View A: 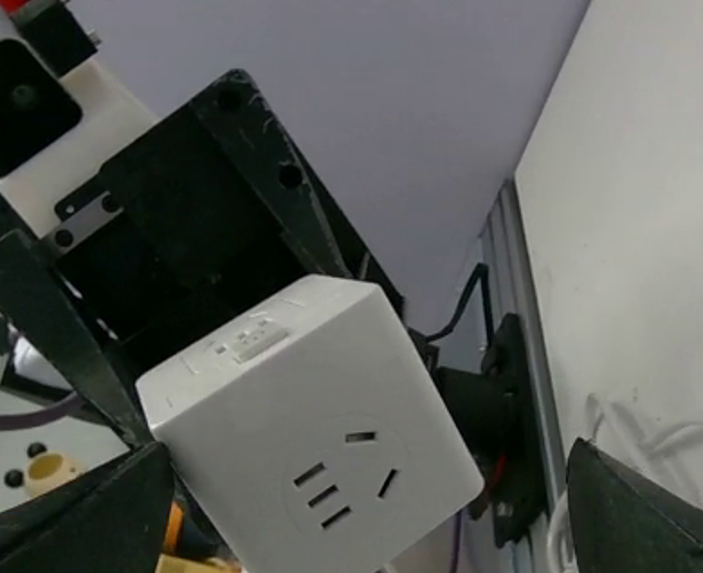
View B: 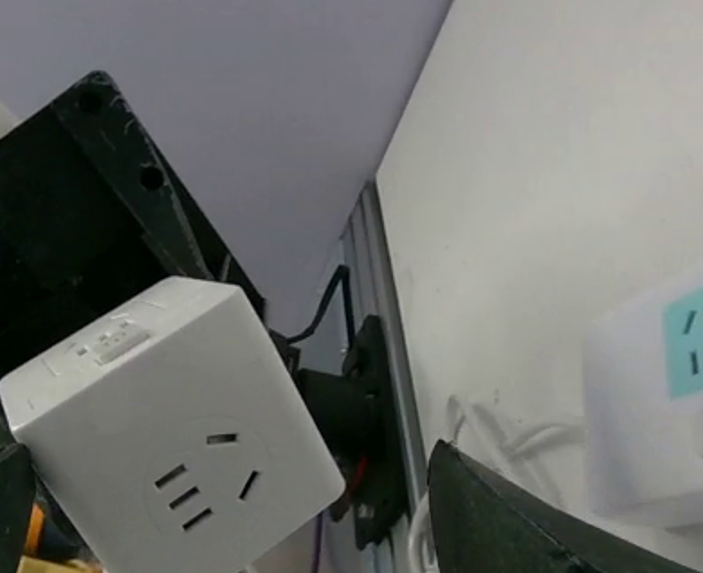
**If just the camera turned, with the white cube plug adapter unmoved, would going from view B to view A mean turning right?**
no

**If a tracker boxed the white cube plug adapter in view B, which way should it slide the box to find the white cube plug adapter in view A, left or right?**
right

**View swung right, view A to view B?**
yes

